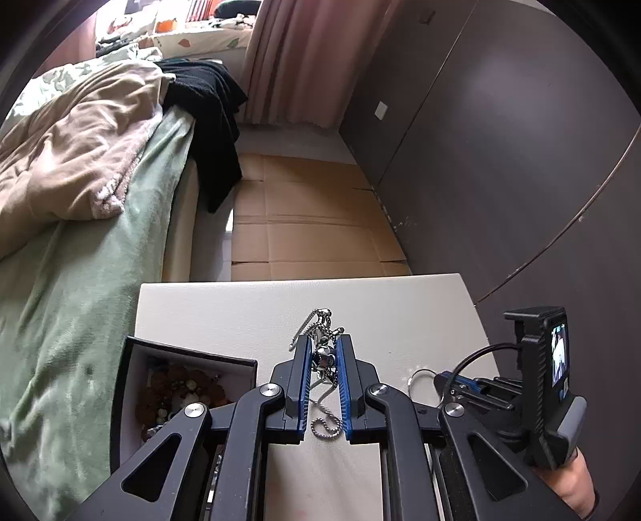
Determine whether the white table @ x=224, y=317 is positioned farther from the camera than the spot at pixel x=446, y=135. Yes or no?
=> No.
please estimate depth for the dark wardrobe wall @ x=501, y=160
Roughly is fine.
=> 21 inches.
Checking: how far is the floor @ x=305, y=225 from my camera right now? Roughly is fine.
=> 37 inches.
Distance of the spot at pixel x=446, y=237 from the lens? Roughly is fine.
=> 31 inches.
Where along the depth axis is the open black jewelry box @ x=176, y=385, counting from the camera? Roughly is fine.
=> 6 inches.
What depth would a depth sensor at the camera report for the spot at pixel x=485, y=419? Roughly is fine.
=> 5 inches.
I'd like to know the distance between the dark wardrobe wall @ x=501, y=160 and the spot at pixel x=446, y=237. Roughly is fine.
=> 13 inches.
Is the spot at pixel x=496, y=301 less than 39 inches out from the lens? Yes or no?
=> Yes.
